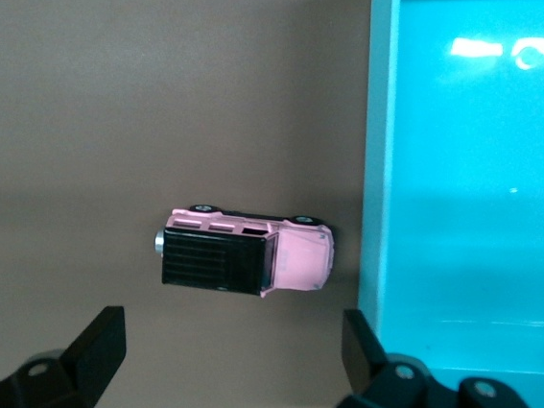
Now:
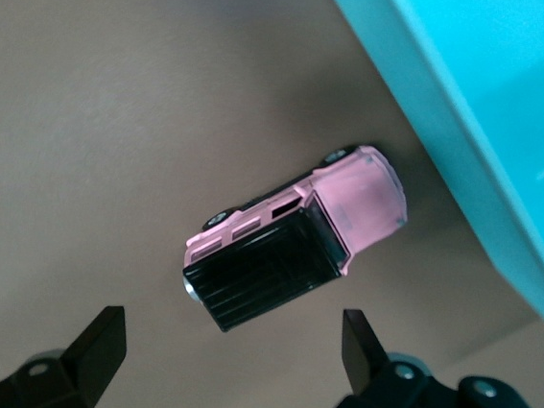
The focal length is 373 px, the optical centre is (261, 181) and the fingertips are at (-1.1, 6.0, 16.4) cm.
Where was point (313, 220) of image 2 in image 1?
[265, 250]
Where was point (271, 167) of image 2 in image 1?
[259, 199]
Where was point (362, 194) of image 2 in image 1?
[304, 254]
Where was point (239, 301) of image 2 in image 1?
[186, 270]
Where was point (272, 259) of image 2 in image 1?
[226, 258]
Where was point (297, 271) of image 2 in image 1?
[236, 275]
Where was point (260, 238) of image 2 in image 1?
[227, 240]
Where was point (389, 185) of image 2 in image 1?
[324, 259]
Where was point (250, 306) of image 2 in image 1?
[191, 278]
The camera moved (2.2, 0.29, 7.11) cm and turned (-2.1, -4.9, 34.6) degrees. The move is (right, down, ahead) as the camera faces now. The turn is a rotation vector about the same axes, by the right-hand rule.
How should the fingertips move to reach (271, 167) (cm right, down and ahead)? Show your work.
In image 1: (259, 199)
Lens distortion: small
Without the rotation = (259, 199) rotated by (2.1, 4.9, -34.6) degrees = (296, 175)
Disparity in x = 296 - 271 = 25 px
Pixels from centre = 296 - 261 = 35 px
Depth = (focal length × move right - pixels from centre × move ahead) / disparity = (373 × 2.2 - 35 × 7.11) / 25 = (820.6 - 248.85) / 25 = 571.75 / 25 = 22.9 cm
Right of the camera = (x - centre x) × depth / focal length = (271 - 261) × 22.9 / 373 = 0.6 cm
Down from the camera = (y - centre y) × depth / focal length = (167 - 181) × 22.9 / 373 = -0.9 cm
From the fingertips = (right, down, depth) - fingertips = (0.6, -0.9, 22.9) - (-1.1, 6.0, 16.4) = (1.7, -6.9, 6.5) cm
If I closed now, would that point be between the fingertips? no
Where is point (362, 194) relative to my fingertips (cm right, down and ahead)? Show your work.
In image 1: (304, 254)
Lens distortion: small
Without the rotation = (304, 254) rotated by (2.1, 4.9, -34.6) degrees = (365, 195)
Disparity in x = 365 - 362 = 3 px, too small to triangulate
Estimated depth ≈ 19.5 cm
Right of the camera = (x - centre x) × depth / focal length = (362 - 261) × 19.5 / 373 = 5.3 cm
Down from the camera = (y - centre y) × depth / focal length = (194 - 181) × 19.5 / 373 = 0.7 cm
From the fingertips = (right, down, depth) - fingertips = (5.3, 0.7, 19.5) - (-1.1, 6.0, 16.4) = (6.4, -5.3, 3.1) cm
If I closed now, would that point be between the fingertips? no
